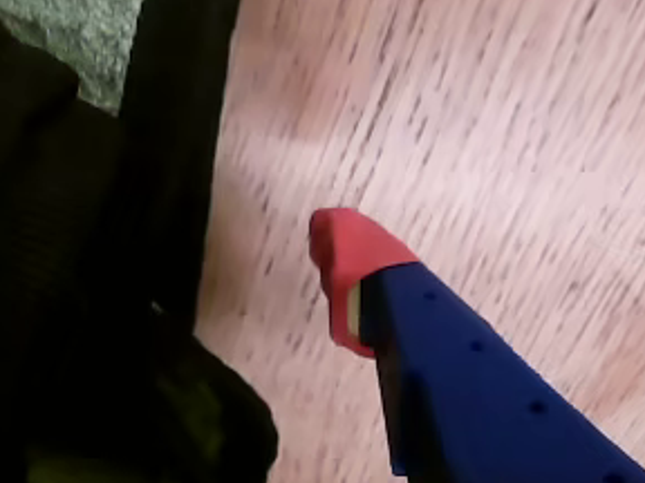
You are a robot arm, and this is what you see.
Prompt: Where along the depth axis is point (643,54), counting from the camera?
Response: about 211 mm

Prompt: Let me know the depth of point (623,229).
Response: about 229 mm

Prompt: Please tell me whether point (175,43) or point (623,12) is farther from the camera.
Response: point (623,12)

